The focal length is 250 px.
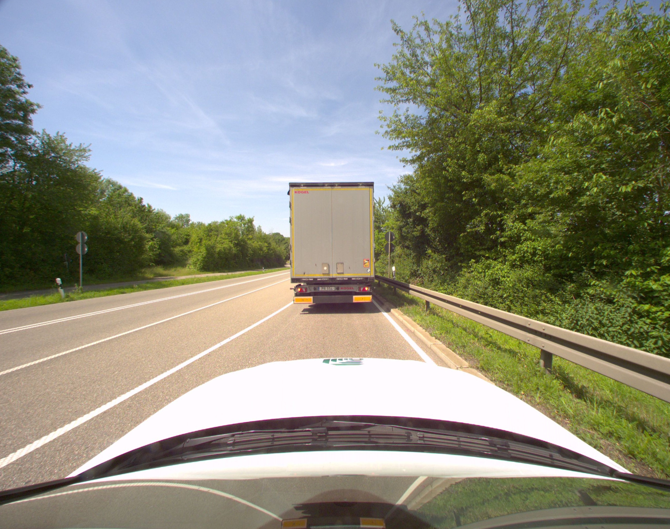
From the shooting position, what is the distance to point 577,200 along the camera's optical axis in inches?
173

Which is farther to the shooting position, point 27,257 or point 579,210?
point 27,257

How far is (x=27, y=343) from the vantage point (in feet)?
16.8

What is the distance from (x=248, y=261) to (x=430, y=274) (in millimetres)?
55738

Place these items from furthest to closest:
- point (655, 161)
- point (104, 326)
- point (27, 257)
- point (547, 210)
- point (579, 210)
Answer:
point (27, 257), point (104, 326), point (547, 210), point (579, 210), point (655, 161)

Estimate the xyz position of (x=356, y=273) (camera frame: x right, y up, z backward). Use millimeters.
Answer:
(503, -304, -7597)

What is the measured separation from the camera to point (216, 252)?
45188 mm

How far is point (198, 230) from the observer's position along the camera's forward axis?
73075 mm

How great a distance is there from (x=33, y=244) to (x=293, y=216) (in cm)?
2469

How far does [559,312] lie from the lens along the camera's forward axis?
5258 mm

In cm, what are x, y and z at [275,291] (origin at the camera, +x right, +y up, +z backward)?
(-361, -158, -1400)

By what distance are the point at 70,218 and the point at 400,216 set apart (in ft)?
76.9

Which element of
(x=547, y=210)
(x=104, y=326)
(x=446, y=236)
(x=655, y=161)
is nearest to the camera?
(x=655, y=161)

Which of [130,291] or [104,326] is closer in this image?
[104,326]

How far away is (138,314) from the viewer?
8.07 meters

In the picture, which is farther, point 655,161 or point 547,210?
point 547,210

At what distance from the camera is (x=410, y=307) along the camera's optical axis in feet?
24.7

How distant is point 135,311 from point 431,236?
13887 millimetres

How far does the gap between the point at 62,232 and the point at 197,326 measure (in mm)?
22754

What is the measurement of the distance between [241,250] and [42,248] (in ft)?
124

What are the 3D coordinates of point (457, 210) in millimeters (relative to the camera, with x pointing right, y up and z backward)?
(5175, 2257, -10987)

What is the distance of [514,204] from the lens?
7682 millimetres

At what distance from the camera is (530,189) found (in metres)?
5.01
